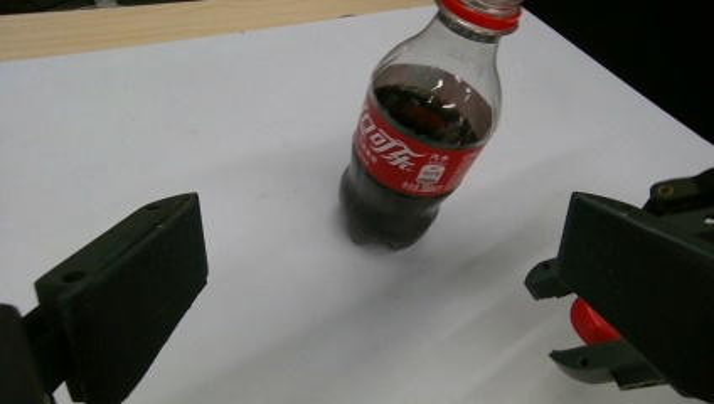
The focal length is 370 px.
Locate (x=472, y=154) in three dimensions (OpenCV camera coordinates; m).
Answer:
(0.052, -0.022, 0.166)

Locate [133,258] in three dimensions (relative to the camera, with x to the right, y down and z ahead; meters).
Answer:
(-0.040, 0.010, 0.065)

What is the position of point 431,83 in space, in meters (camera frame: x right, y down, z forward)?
(0.031, -0.049, 0.152)

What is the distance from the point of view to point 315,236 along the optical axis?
0.755ft

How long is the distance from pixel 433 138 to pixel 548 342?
6.12 inches

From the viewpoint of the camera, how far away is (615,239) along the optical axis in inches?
3.09

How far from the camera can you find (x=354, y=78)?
0.333 metres

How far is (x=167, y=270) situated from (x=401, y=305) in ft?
0.528

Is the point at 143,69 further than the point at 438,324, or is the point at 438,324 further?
the point at 143,69

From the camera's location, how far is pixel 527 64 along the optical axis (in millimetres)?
414

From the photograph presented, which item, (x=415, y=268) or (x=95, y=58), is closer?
(x=415, y=268)

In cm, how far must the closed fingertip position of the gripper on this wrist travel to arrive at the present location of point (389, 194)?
7.2

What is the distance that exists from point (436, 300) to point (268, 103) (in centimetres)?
19.5

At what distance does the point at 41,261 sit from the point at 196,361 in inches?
3.85

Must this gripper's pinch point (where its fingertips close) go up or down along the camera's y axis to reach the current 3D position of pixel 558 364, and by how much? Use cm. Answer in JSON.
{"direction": "down", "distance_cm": 6.3}

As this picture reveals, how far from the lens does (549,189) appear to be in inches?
11.87

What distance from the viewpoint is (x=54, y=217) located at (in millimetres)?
202

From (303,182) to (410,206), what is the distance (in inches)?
3.62

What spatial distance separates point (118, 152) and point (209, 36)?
0.178m

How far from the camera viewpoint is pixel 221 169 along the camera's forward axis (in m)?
0.244

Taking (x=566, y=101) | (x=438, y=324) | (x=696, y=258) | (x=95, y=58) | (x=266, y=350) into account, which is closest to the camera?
(x=696, y=258)

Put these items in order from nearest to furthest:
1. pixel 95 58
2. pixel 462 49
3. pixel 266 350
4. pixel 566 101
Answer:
pixel 462 49 → pixel 266 350 → pixel 95 58 → pixel 566 101

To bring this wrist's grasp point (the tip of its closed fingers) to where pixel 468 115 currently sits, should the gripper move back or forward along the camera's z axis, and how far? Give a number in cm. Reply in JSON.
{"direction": "forward", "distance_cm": 4.2}

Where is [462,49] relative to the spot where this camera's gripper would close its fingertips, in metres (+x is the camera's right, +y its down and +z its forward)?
(0.033, -0.064, 0.036)

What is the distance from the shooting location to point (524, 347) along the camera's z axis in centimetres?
21.6

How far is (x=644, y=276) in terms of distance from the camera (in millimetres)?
73

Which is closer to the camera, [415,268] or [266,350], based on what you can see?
[266,350]
